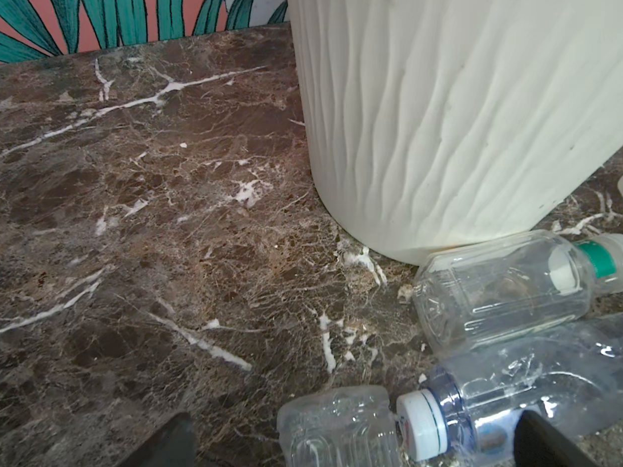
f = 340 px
Viewing the camera frame through a mirror by mistake, on which side of the gripper would the white-capped bottle at (496, 290) seem to be, left or right?
Answer:
left
To grab the white cap at (416, 406), should the gripper move toward the left or right side of the image?
Answer:
right
With sorted(objs, key=lambda o: -o.x), would the white-capped bottle at (496, 290) appear after or before a detection at the image's centre column?
Answer:
before
Calling sorted(objects, key=lambda o: o.y) on pixel coordinates with y pointing down, which is last, the white-capped bottle at (496, 290) or the white cap at (416, 406)?
Answer:
the white cap
